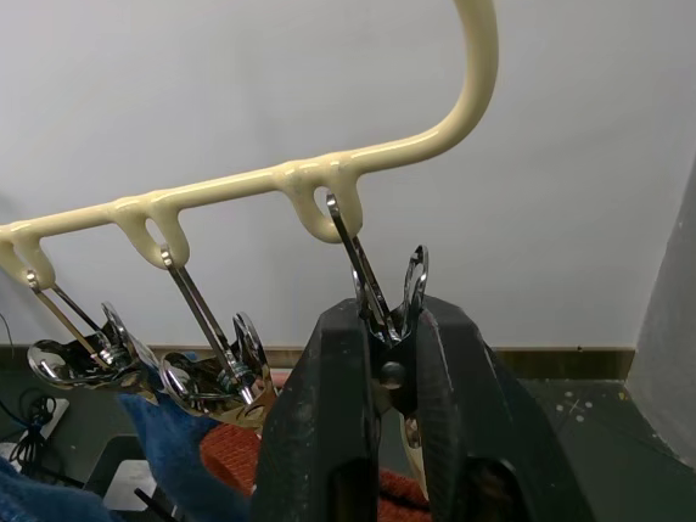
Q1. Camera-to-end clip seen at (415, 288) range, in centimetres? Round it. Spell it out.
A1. Ten centimetres.

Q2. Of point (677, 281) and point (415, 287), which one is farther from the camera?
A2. Point (677, 281).

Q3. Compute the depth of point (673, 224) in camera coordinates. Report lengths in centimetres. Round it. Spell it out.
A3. Seventy-seven centimetres.

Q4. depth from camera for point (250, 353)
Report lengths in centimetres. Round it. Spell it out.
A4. Twelve centimetres.

